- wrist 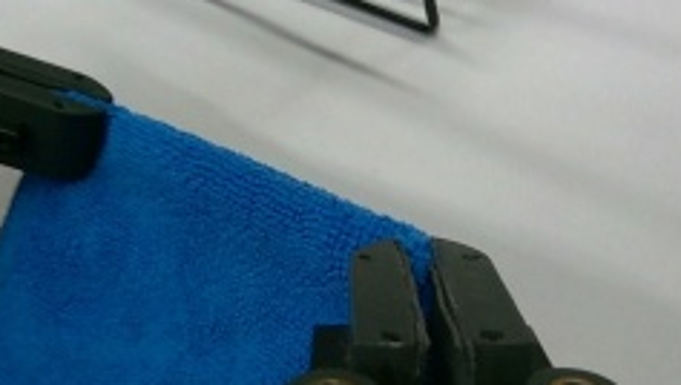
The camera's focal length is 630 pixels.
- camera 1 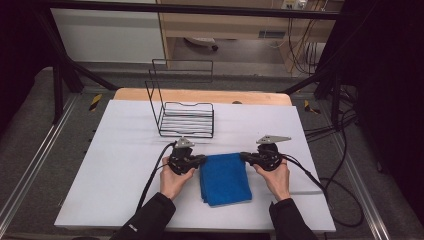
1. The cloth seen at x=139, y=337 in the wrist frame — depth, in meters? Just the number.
0.166
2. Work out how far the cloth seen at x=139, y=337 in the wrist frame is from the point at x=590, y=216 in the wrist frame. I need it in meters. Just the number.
0.129
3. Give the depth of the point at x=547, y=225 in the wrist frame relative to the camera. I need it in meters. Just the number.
0.176
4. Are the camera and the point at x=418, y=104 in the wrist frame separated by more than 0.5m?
no
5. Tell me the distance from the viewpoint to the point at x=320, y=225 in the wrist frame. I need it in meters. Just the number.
0.130
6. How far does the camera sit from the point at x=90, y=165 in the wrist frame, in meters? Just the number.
0.183
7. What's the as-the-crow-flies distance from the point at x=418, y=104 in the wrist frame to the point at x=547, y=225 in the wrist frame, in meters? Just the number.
0.067
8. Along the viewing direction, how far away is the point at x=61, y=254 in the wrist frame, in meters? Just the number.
0.184
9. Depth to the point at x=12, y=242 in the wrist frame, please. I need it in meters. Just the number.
0.194
